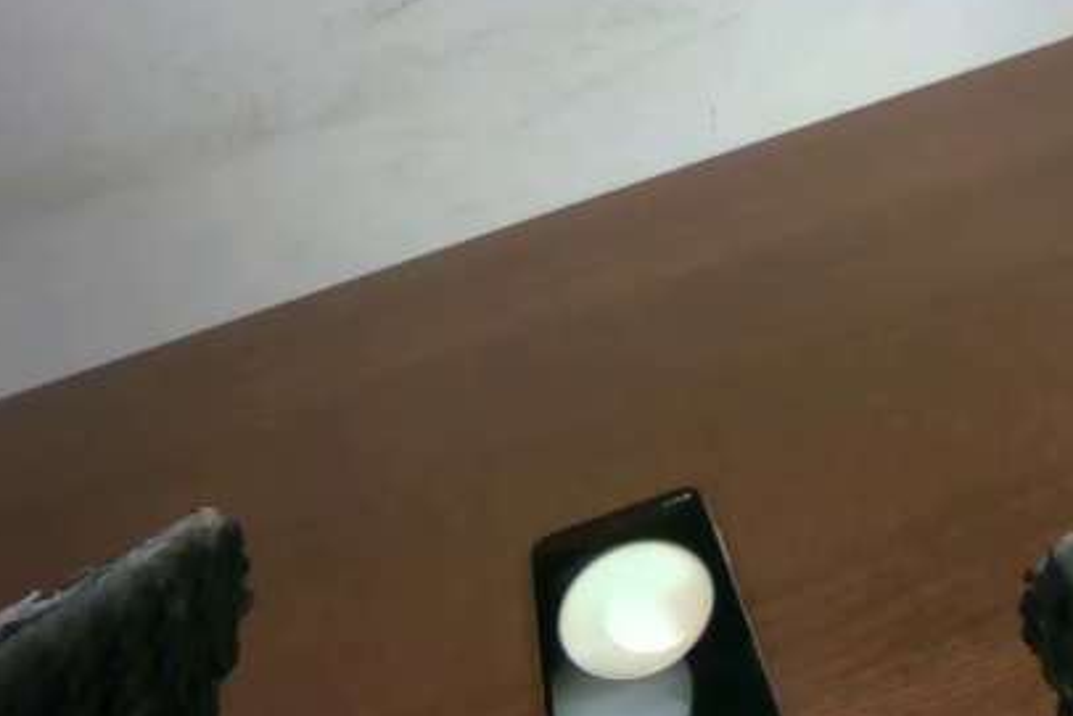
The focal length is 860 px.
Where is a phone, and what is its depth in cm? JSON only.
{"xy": [699, 706], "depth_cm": 26.6}
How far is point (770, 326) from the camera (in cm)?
43.3
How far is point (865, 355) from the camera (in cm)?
39.2
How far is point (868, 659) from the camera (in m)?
0.265
